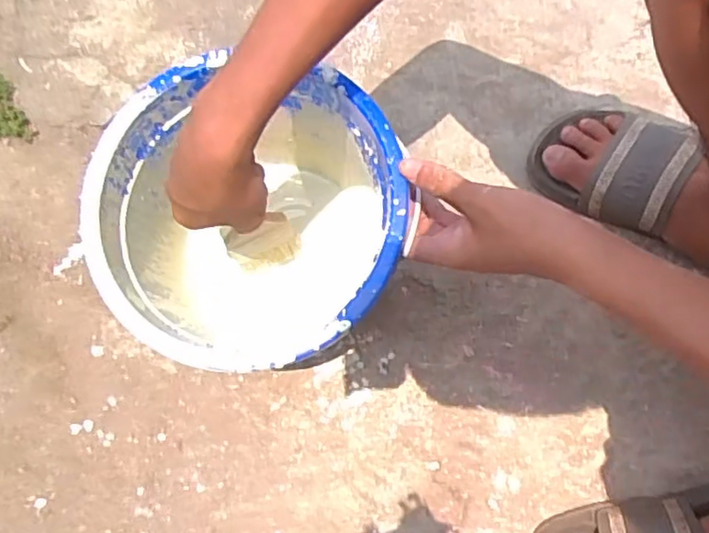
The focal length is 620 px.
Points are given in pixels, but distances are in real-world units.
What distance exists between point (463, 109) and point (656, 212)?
21.6cm

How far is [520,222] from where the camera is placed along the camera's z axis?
382mm

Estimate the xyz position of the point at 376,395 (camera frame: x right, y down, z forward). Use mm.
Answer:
(21, 125, 600)

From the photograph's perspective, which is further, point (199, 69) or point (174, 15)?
point (174, 15)

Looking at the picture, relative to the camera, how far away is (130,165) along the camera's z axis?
1.515 ft

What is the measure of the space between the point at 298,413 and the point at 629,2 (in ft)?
1.83

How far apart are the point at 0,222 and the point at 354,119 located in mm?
406

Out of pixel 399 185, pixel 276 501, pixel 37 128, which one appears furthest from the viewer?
pixel 37 128

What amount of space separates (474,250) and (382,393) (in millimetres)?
245

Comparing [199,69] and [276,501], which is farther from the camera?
[276,501]

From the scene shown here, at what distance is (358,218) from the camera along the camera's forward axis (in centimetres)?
61.8

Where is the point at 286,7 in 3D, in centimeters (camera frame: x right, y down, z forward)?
(-3.8, -14.4, 34.4)

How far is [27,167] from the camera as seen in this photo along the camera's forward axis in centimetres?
64.7

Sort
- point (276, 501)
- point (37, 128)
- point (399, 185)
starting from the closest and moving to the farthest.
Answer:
point (399, 185)
point (276, 501)
point (37, 128)

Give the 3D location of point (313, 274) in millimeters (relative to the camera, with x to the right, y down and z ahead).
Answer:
(-40, 8, 603)

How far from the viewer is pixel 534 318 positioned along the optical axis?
609mm

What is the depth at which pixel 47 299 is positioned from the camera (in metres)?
0.62

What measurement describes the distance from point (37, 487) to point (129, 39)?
47.0 cm

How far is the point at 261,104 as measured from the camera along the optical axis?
0.35 meters

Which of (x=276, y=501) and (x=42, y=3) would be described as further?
(x=42, y=3)

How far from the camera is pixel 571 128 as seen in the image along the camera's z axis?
2.047 feet

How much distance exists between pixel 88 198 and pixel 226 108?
14.0cm

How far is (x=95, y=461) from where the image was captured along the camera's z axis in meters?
0.59
